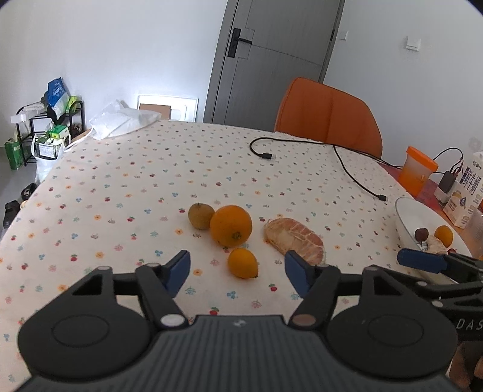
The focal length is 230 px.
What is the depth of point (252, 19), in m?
1.215
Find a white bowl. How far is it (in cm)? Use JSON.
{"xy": [413, 215], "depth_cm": 31.9}
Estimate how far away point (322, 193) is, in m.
0.339
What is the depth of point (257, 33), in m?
1.296
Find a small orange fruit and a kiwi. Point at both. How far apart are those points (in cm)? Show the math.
Small orange fruit: pixel (230, 225), depth ≈ 19.6 cm
Kiwi: pixel (200, 213), depth ≈ 21.5 cm
Gap across the image ≈ 3.1 cm
Depth gap = 21.5 − 19.6 = 1.9 cm
Total distance = √(gap across the image² + depth gap²) = √(3.1² + 1.9²) = 3.6 cm
